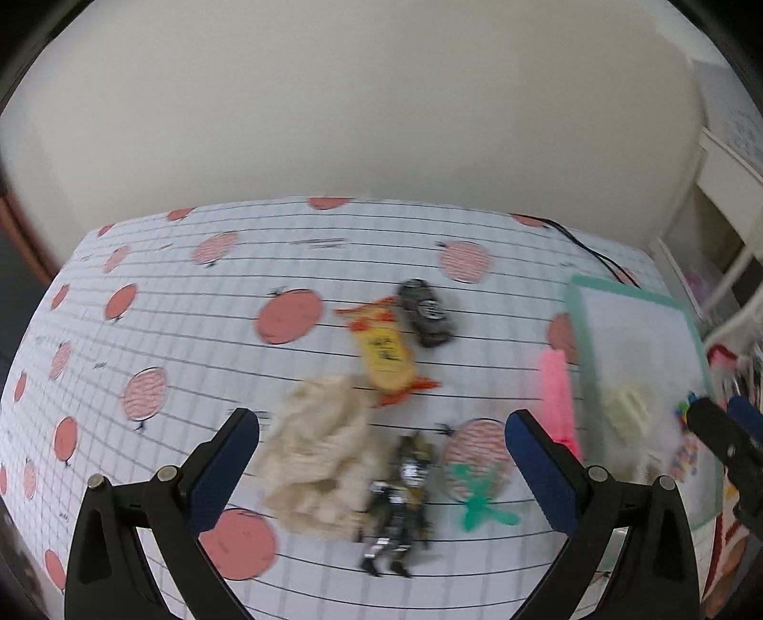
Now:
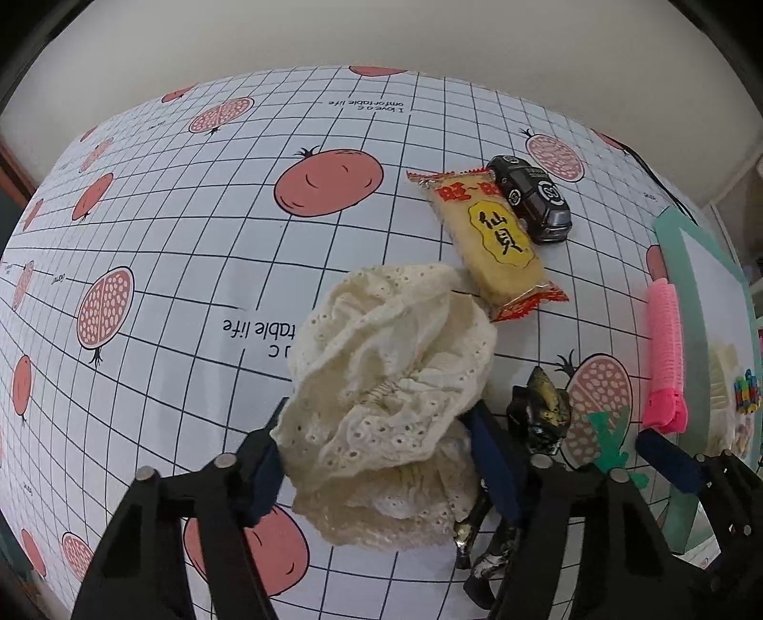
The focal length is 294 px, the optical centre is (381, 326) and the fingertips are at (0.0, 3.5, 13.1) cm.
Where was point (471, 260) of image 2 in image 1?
[367, 369]
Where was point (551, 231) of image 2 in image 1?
[434, 337]
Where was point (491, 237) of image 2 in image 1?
[378, 354]
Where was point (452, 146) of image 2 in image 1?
[376, 275]
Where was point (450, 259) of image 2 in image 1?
[363, 367]
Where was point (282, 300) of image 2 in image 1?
[264, 398]
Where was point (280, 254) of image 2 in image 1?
[262, 369]
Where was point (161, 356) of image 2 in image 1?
[191, 429]
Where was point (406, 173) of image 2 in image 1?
[337, 309]
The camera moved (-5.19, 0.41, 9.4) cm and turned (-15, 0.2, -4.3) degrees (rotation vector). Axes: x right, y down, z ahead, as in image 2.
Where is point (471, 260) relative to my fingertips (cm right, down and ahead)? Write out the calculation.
Same point in image 1: (367, 369)
Lens distortion: small
Without the rotation = (367, 369) rotated by (15, -0.2, 4.3) degrees = (366, 290)
Disparity in x = 366 - 471 = -105 px
Pixels from centre = 366 - 381 = -15 px
Depth = (focal length · move right - pixels from centre · move ahead) / disparity = (294 · (-5.19) - (-15) · 9.4) / (-105) = (-1525.86 - (-141)) / (-105) = -1384.86 / (-105) = 13.2 cm
Right of the camera ≈ 4.3 cm
Down from the camera ≈ -3.2 cm
Offset = (right, down, depth) - fingertips = (4.3, -3.2, 13.2) - (0.0, 3.5, 13.1) = (4.3, -6.7, 0.1) cm
Would the fingertips close on that exact spot? no
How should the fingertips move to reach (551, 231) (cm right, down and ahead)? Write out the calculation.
Same point in image 1: (434, 337)
Lens distortion: too large to triangulate
Depth ≈ 13.9 cm
Right of the camera ≈ 9.6 cm
Down from the camera ≈ -5.4 cm
Offset = (right, down, depth) - fingertips = (9.6, -5.4, 13.9) - (0.0, 3.5, 13.1) = (9.6, -8.9, 0.8) cm
Would the fingertips close on that exact spot? no
